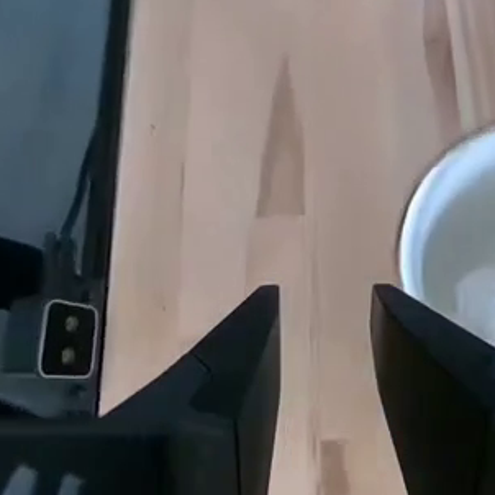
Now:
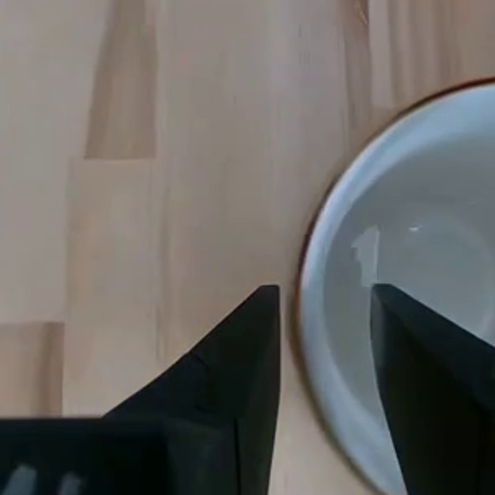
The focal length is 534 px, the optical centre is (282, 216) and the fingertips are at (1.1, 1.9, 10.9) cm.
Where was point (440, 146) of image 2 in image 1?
[493, 180]
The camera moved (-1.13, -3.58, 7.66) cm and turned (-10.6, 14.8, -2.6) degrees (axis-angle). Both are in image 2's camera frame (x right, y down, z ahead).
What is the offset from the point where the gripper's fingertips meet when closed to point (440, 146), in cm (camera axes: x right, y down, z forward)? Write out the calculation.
Match in image 1: (493, 180)
Lens distortion: small
Without the rotation = (493, 180) rotated by (10.6, -14.8, 2.6) degrees = (352, 90)
Shift in x = 352 - 440 = -88 px
Pixels from centre = 352 - 282 = 70 px
Depth = (focal length * move right - pixels from centre * move ahead) / shift = (534 * (-1.13) - 70 * 7.66) / (-88) = (-603.42 - 536.2) / (-88) = -1139.62 / (-88) = 13.0 cm
Right of the camera = (x - centre x) * depth / focal length = (440 - 282) * 13.0 / 534 = 3.8 cm
Down from the camera = (y - centre y) * depth / focal length = (146 - 216) * 13.0 / 534 = -1.7 cm
Offset = (right, down, depth) - fingertips = (3.8, -1.7, 13.0) - (1.1, 1.9, 10.9) = (2.7, -3.6, 2.1) cm
Between the fingers? no
